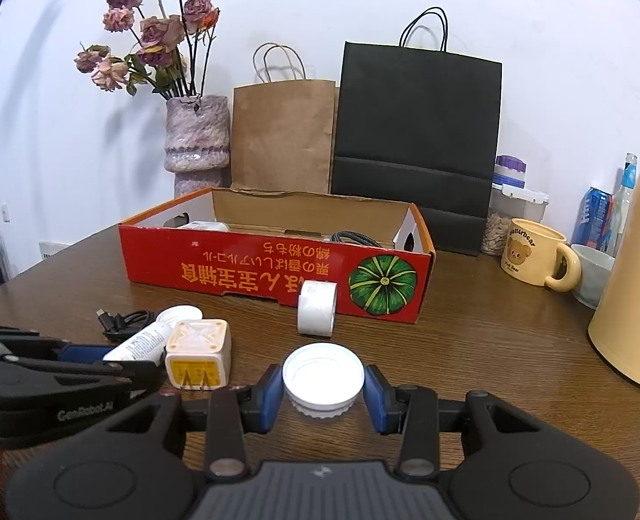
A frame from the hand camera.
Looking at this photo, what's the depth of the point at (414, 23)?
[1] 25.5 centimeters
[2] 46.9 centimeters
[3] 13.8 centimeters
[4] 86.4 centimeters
[2]
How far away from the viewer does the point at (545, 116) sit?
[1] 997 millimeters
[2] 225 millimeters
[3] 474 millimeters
[3]
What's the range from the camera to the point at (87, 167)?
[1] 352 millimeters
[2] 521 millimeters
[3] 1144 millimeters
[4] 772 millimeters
[4]
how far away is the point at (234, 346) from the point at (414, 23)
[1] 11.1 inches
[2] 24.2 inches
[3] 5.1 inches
[2]
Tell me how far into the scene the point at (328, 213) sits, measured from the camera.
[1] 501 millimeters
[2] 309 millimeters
[1]
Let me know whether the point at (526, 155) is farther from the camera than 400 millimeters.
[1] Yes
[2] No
[1]
